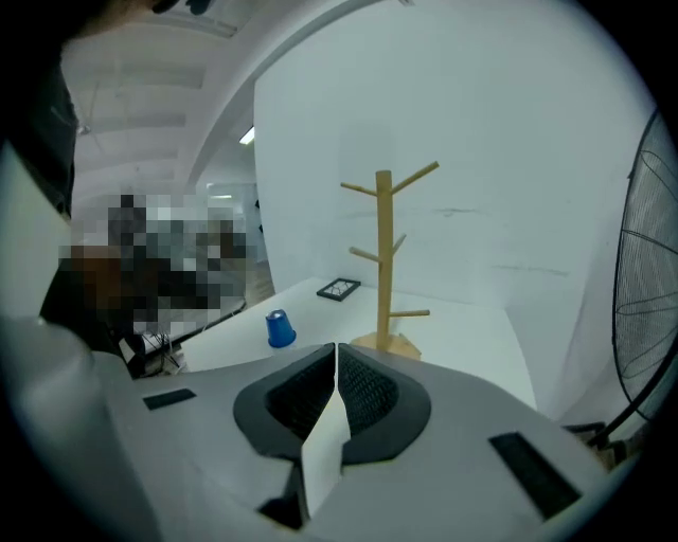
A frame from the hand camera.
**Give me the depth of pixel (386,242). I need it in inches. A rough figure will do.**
9 inches or so.

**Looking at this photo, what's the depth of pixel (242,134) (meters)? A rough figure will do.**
Depth: 2.81 meters.

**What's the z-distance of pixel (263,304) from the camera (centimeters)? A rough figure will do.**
Estimated at 57 centimeters.

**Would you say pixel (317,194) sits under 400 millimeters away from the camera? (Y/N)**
N.

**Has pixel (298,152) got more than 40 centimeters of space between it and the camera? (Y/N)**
Y.

